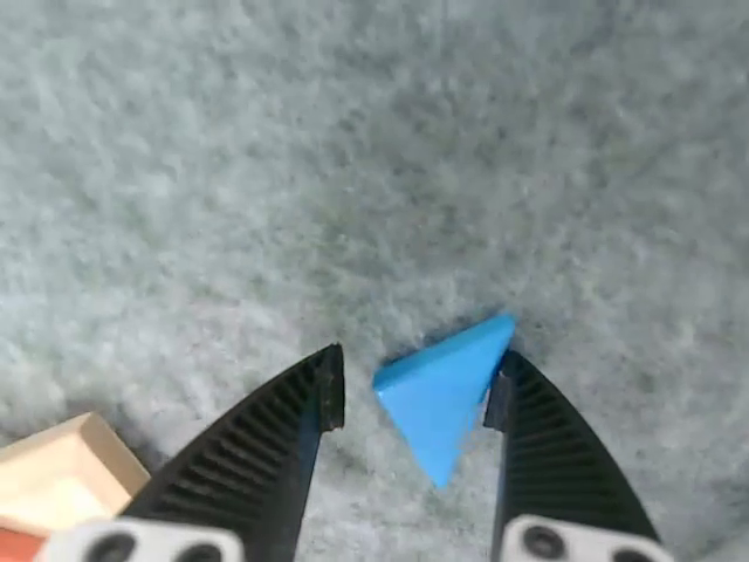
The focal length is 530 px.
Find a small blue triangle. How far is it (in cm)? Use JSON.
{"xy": [446, 392], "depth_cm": 11.9}
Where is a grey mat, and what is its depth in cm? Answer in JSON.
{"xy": [176, 139], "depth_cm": 10.8}
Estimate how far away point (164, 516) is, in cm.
7.8
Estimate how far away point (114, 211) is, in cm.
11.4
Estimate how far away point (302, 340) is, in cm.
12.4
